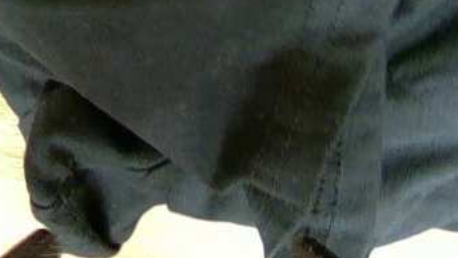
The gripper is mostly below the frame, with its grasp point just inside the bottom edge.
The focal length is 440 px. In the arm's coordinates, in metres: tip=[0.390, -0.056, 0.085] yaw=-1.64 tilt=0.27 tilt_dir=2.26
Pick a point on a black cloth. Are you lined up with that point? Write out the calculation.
Black cloth: pixel (283, 36)
Spot straight below the gripper: (212, 86)
Error right in the picture ~ 0.021 m
Error up in the picture ~ 0.019 m
Picture right, in the arm's axes = (cos(yaw), sin(yaw)) = (cos(-1.64), sin(-1.64)) = (-0.069, -0.998)
Picture up, in the arm's axes = (-sin(yaw), cos(yaw)) = (0.998, -0.069)
Move = error right * picture right + error up * picture up = 0.021 * (-0.069, -0.998) + 0.019 * (0.998, -0.069) = (0.018, -0.022) m
New position = tip + move = (0.390, -0.056) + (0.018, -0.022) = (0.408, -0.078) m
Length of the move = sqrt(0.018**2 + (-0.022)**2) = 0.028 m
Lined up (within 0.02 m)? 0.028 >= 0.02, so no
